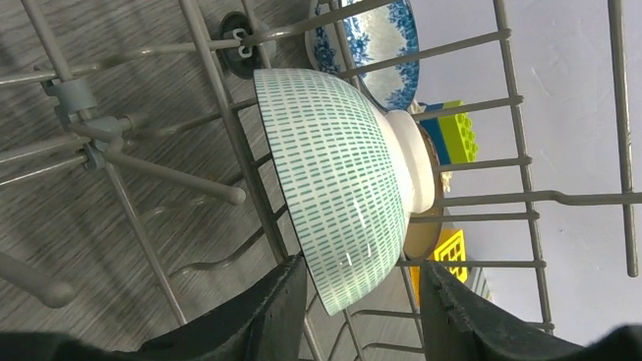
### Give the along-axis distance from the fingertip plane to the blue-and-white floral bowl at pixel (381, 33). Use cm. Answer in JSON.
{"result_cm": 27}

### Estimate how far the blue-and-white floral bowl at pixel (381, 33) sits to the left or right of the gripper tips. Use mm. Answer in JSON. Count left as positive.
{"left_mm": -14}

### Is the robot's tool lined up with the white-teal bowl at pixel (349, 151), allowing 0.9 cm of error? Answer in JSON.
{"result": false}

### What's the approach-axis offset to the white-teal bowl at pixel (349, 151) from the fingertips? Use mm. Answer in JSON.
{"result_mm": 34}

